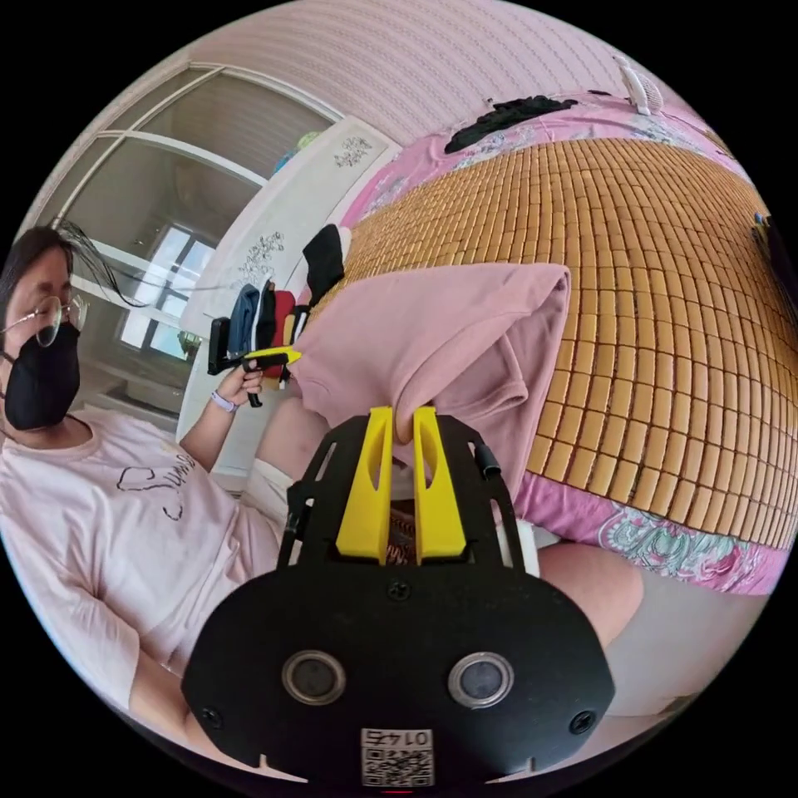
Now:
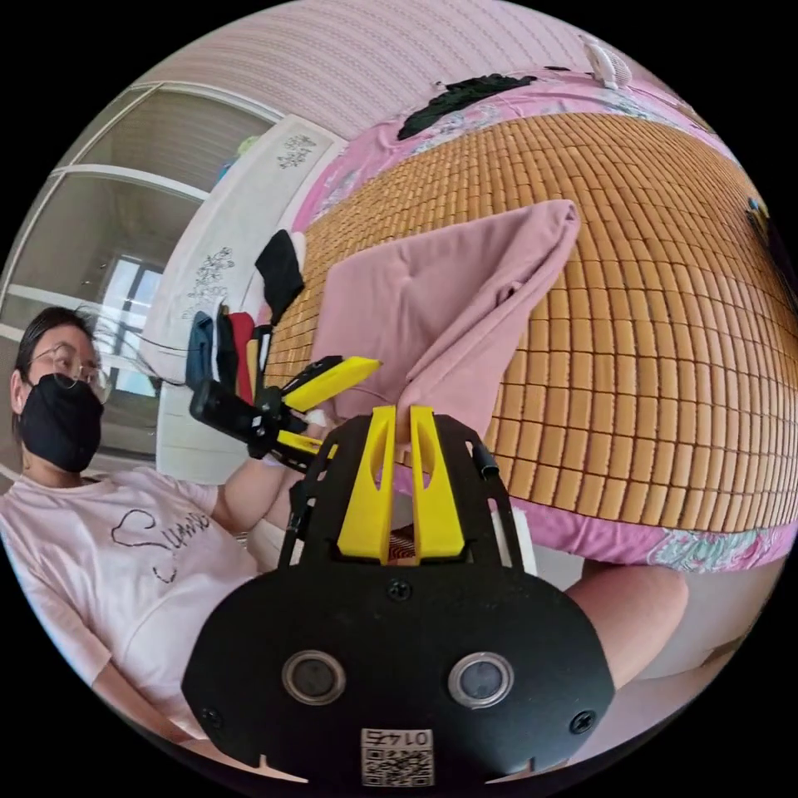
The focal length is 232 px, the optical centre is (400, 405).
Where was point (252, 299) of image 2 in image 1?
[296, 281]
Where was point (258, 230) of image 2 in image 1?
[309, 221]
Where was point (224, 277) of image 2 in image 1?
[273, 258]
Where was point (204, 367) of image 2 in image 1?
[244, 332]
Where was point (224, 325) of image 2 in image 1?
[268, 298]
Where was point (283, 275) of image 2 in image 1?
[326, 264]
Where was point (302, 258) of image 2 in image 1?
[345, 251]
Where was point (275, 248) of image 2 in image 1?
[322, 239]
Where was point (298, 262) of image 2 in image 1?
[342, 254]
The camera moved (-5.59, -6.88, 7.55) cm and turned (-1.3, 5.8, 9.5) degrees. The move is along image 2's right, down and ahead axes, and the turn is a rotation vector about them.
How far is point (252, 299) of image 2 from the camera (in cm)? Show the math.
Same point in image 1: (296, 281)
Lens distortion: too large to triangulate
Estimated depth ≈ 104.8 cm
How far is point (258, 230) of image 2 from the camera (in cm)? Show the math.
Same point in image 1: (309, 221)
Lens distortion: too large to triangulate
Estimated depth ≈ 96.8 cm
